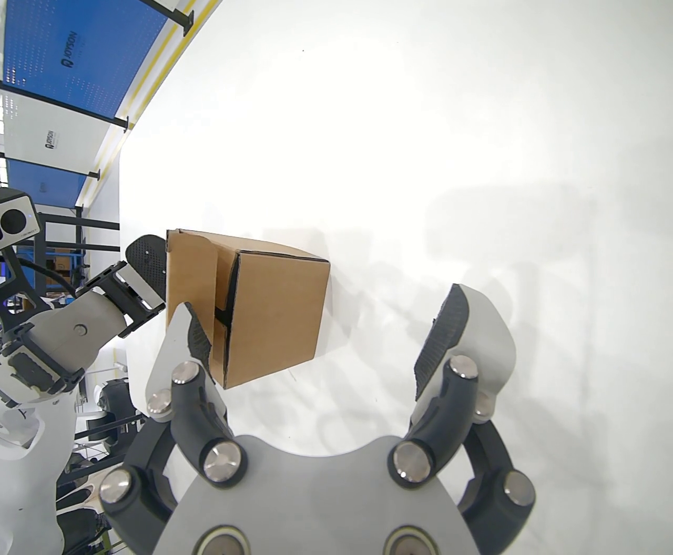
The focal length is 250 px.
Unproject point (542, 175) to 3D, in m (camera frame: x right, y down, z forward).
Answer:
(0.101, -0.049, 0.117)

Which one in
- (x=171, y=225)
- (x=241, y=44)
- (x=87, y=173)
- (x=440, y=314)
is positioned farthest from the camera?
(x=87, y=173)

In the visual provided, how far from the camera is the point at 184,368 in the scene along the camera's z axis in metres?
0.086

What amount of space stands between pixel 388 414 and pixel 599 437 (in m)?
0.107

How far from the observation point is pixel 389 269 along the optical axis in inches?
6.65

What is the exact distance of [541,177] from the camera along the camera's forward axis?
0.118 meters

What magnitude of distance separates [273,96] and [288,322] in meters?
0.219

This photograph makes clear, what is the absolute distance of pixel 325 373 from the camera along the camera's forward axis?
203 millimetres

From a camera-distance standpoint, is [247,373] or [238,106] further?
[238,106]

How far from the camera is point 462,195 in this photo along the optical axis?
140 millimetres

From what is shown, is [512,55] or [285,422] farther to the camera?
[285,422]

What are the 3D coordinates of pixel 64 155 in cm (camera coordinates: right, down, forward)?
(-236.3, -108.1, 205.9)

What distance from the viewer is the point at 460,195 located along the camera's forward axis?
0.141m

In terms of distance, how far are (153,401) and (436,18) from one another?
0.800ft

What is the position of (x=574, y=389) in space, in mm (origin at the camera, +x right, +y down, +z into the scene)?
(111, 51, 111)

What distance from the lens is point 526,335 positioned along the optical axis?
0.404 ft

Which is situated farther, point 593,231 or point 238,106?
point 238,106

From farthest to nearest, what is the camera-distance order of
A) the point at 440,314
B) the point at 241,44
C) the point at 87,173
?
the point at 87,173 → the point at 241,44 → the point at 440,314

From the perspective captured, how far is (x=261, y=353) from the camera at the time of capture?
0.526 feet

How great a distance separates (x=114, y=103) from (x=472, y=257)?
8.417 feet

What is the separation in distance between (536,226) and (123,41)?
2233 millimetres

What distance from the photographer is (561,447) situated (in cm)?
11.3

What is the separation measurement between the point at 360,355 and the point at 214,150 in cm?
29.5
